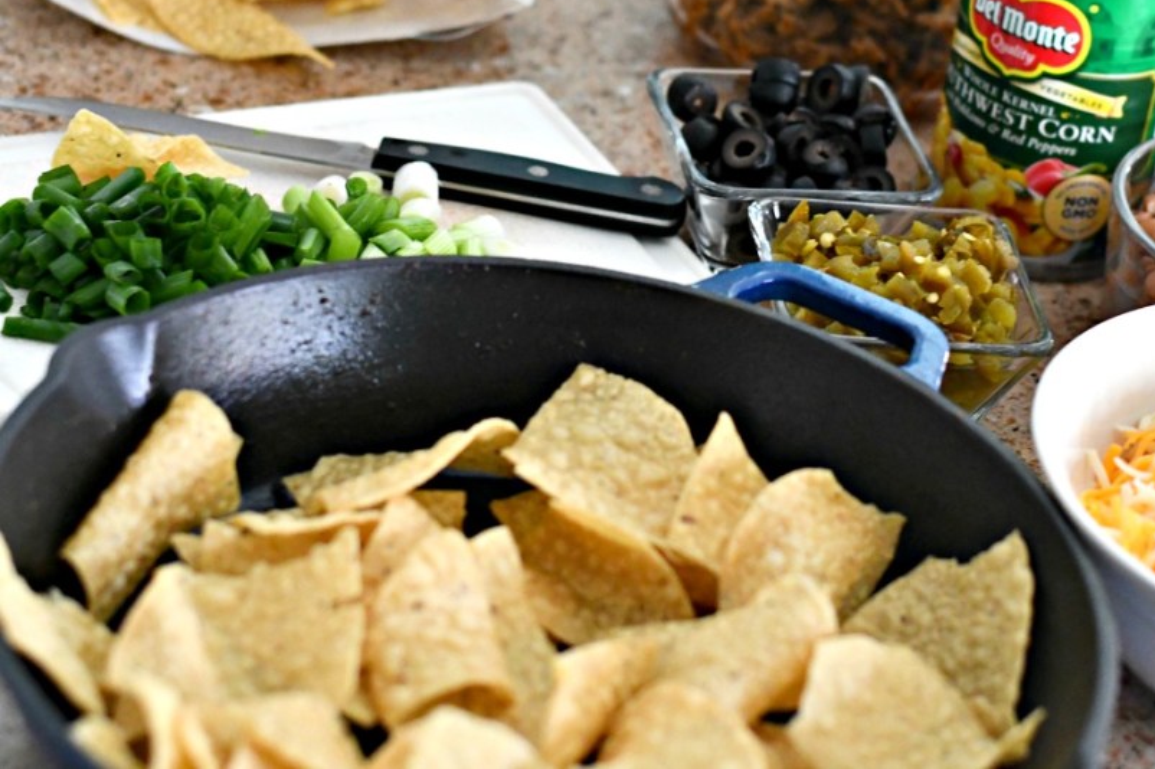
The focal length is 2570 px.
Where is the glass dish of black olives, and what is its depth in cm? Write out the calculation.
Position in the image: (784, 143)
Opposite edges: (668, 143), (925, 151)
Apparent size = √((925 - 668)² + (151 - 143)²) = 257 px
Physical size ≈ 7.5 cm
Distance = focal length · physical size / apparent size = 2570 · 7.5 / 257 = 75.0 cm
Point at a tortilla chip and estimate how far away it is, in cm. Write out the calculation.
Position in the image: (156, 500)
Opposite edges: (88, 605), (222, 411)
Apparent size = √((222 - 88)² + (605 - 411)²) = 236 px
Physical size ≈ 5.2 cm
Distance = focal length · physical size / apparent size = 2570 · 5.2 / 236 = 56.6 cm
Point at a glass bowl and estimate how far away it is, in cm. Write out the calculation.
Position in the image: (967, 359)
Opposite edges: (756, 200), (1040, 362)
Apparent size = √((1040 - 756)² + (362 - 200)²) = 327 px
Physical size ≈ 8.6 cm
Distance = focal length · physical size / apparent size = 2570 · 8.6 / 327 = 67.6 cm
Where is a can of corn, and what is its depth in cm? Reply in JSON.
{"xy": [1062, 56], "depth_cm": 72.3}
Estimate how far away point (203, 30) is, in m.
0.81
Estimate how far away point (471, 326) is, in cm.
61.9
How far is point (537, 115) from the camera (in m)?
0.80
